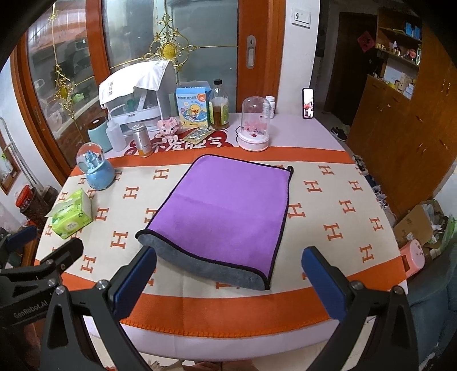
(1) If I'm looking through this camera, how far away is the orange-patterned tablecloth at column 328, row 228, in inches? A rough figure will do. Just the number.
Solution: 15
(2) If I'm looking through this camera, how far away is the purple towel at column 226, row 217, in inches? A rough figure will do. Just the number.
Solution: 16
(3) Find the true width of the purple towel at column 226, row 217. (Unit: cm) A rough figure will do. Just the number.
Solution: 30
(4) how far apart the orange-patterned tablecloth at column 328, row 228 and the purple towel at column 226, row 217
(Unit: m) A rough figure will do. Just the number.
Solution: 0.26
